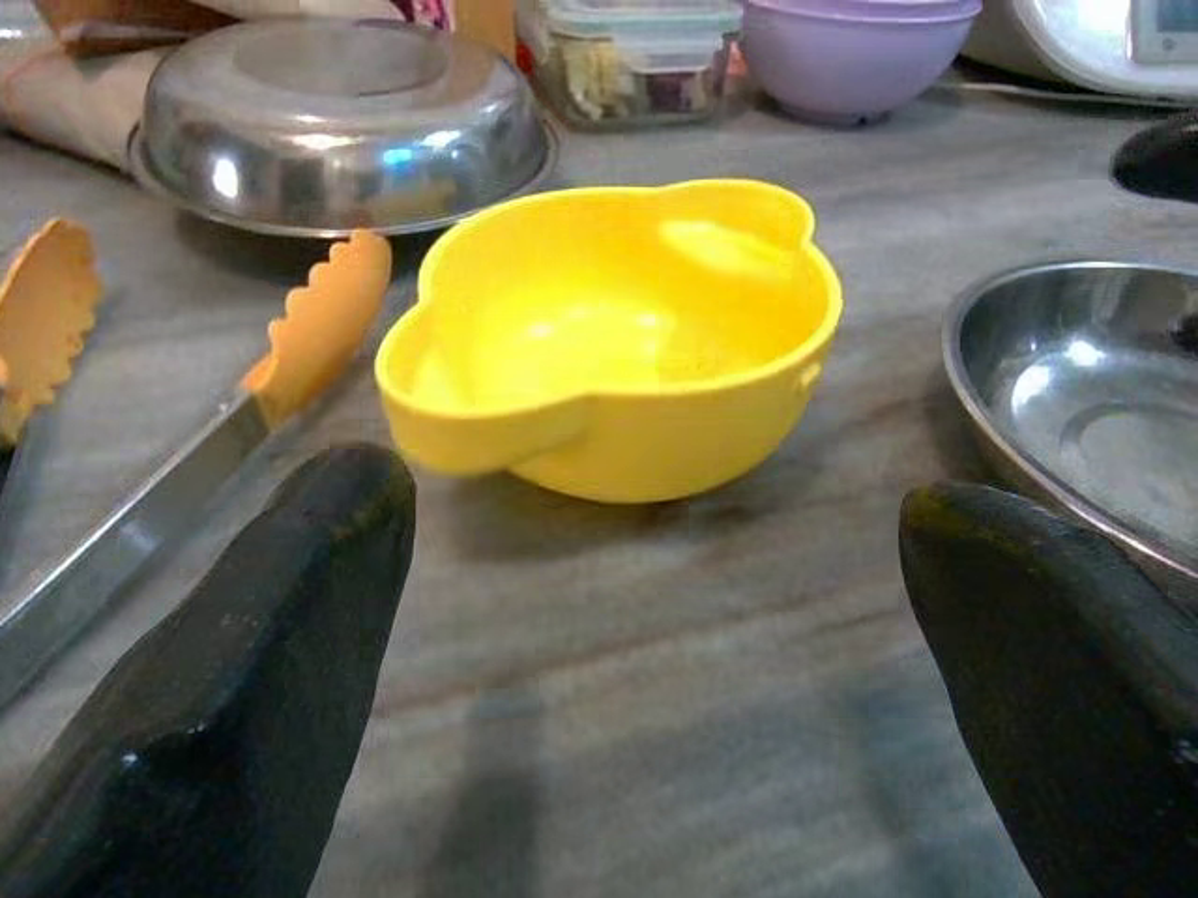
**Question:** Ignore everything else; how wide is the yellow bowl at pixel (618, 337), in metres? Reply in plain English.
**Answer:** Looks like 0.10 m.

